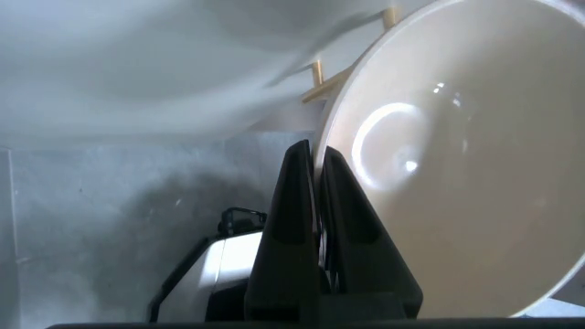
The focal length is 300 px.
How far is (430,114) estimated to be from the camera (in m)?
0.175

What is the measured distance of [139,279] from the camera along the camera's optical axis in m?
0.705

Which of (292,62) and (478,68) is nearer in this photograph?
(478,68)

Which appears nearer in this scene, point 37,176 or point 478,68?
point 478,68

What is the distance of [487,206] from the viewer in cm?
17.3

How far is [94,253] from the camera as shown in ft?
2.158

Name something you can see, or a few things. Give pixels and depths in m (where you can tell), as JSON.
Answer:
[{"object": "deep cream bowl", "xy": [457, 156], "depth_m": 0.179}, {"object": "brass handle", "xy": [328, 86]}]

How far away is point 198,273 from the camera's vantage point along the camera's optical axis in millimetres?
524

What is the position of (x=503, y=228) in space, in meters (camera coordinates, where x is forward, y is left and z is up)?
(0.168, -0.120, -0.034)

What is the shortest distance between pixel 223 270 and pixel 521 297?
1.597ft

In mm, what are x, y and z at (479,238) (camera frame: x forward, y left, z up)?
(171, -108, -40)

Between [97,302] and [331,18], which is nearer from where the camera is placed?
[331,18]

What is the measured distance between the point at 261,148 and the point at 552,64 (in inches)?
29.41

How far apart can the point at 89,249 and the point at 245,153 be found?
0.430 metres

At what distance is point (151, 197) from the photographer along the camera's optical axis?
709 mm

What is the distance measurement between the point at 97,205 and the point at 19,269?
0.181 metres

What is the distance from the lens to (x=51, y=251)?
0.620 m

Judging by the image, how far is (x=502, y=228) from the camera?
16.8cm
